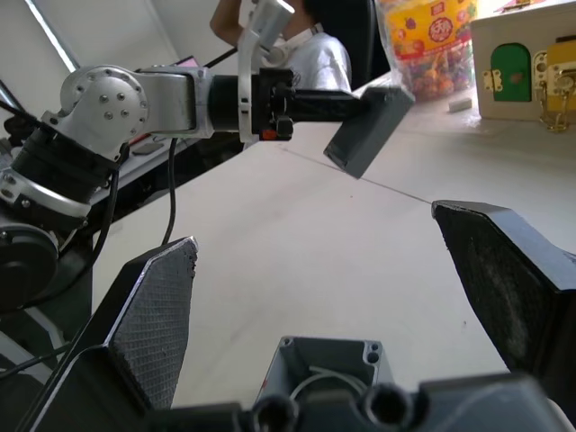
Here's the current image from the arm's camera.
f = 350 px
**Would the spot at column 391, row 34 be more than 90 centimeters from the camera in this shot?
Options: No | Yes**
No

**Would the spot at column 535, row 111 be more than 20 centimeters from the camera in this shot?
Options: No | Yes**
Yes

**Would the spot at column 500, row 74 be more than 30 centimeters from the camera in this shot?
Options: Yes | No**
Yes

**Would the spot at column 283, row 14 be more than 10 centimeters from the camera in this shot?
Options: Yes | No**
Yes

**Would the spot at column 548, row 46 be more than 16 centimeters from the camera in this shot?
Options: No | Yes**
Yes

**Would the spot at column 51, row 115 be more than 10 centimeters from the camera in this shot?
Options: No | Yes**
Yes

